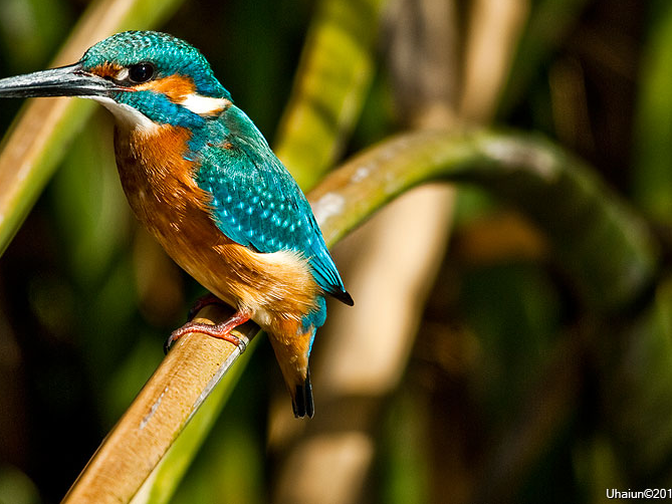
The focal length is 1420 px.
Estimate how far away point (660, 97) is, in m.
0.62
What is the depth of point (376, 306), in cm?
53.6
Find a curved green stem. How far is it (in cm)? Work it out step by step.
Position in the image: (514, 177)
Edge pixels: (349, 162), (653, 243)
Apparent size = sqrt((653 - 349)^2 + (243 - 162)^2) = 315 px
True size ≈ 10.2 cm
Depth = focal length * true size / apparent size = 1420 * 10.2 / 315 = 46.0 cm
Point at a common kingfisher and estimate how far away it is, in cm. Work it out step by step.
Position in the image: (206, 191)
Edge pixels: (97, 43), (311, 414)
Apparent size = sqrt((311 - 97)^2 + (414 - 43)^2) = 428 px
True size ≈ 12.6 cm
Depth = focal length * true size / apparent size = 1420 * 12.6 / 428 = 41.8 cm
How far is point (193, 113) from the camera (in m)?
0.42
